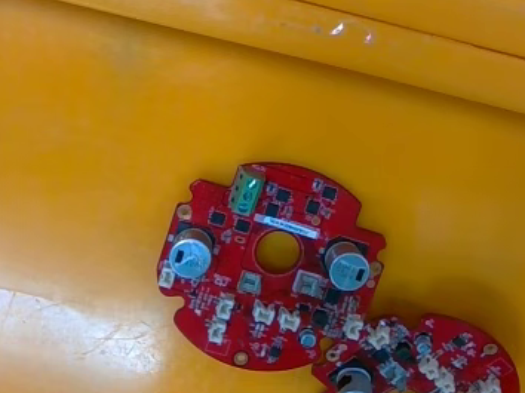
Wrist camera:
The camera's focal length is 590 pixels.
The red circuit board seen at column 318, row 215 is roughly 9.1 cm across.
